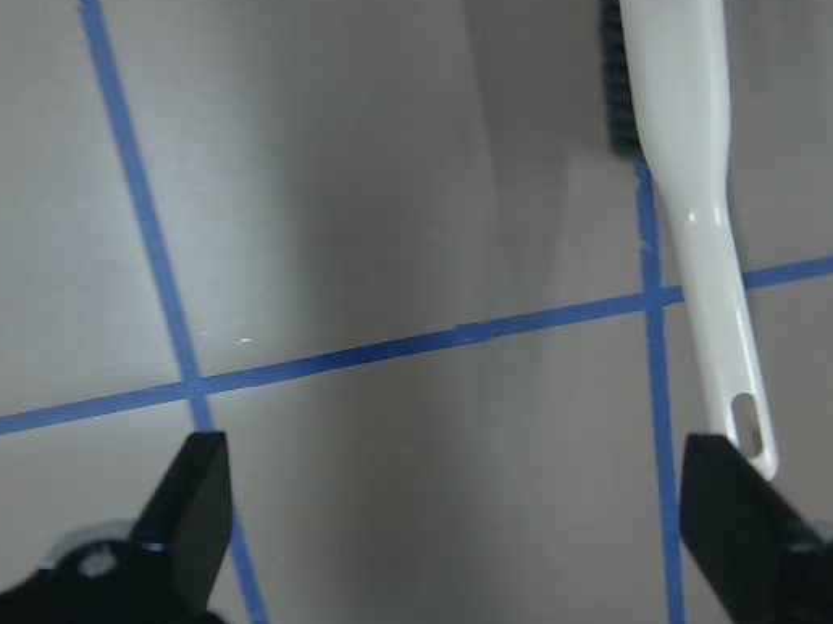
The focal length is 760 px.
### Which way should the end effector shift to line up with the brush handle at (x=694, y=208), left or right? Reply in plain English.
To bring the tool in line with the brush handle at (x=694, y=208), nudge it right.

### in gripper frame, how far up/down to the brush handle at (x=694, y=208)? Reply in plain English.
The gripper's vertical error to the brush handle at (x=694, y=208), expressed in its own frame, is 31 mm up.

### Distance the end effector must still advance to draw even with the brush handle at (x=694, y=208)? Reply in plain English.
In the gripper's forward direction, the gap from the tips to the brush handle at (x=694, y=208) measures 166 mm.

